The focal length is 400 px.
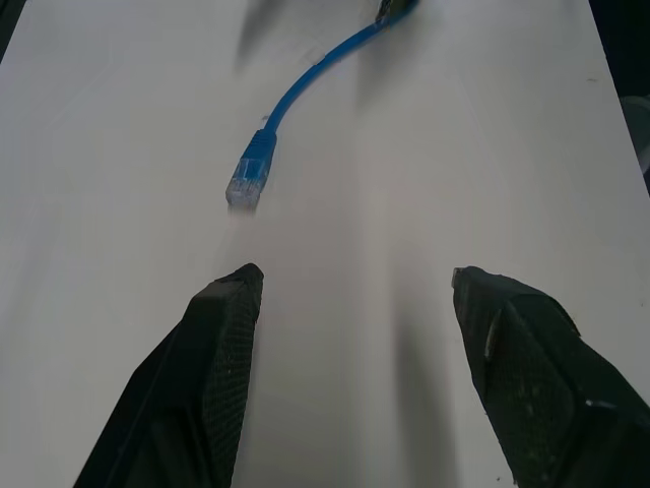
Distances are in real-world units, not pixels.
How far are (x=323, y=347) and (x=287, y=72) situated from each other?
0.452ft

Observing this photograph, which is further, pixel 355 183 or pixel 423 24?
pixel 423 24

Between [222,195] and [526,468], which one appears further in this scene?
[222,195]

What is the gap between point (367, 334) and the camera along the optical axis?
0.475 ft

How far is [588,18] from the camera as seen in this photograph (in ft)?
0.722

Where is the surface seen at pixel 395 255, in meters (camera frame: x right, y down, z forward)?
(0.028, 0.004, 0.159)

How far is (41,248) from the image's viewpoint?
6.41 inches

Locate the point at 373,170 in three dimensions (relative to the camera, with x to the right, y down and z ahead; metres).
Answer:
(0.021, -0.033, 0.176)

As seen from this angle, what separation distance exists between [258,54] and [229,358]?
18.2cm

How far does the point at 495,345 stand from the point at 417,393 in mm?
67

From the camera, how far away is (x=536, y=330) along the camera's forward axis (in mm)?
66

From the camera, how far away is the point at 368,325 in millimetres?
146

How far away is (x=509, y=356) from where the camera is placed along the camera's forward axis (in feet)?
0.237

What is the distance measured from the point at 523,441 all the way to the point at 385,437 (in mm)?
69

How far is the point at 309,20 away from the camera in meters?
0.217

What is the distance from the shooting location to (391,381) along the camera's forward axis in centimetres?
13.8

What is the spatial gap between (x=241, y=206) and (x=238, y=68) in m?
0.082

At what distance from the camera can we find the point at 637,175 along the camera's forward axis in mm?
176

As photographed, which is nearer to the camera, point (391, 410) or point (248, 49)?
point (391, 410)

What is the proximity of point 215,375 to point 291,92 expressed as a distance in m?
0.160

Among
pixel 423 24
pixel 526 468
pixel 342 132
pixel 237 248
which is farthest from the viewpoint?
pixel 423 24

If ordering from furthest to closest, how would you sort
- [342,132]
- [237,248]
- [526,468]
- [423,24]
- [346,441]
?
[423,24]
[342,132]
[237,248]
[346,441]
[526,468]

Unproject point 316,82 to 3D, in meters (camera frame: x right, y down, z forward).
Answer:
(-0.004, -0.081, 0.198)
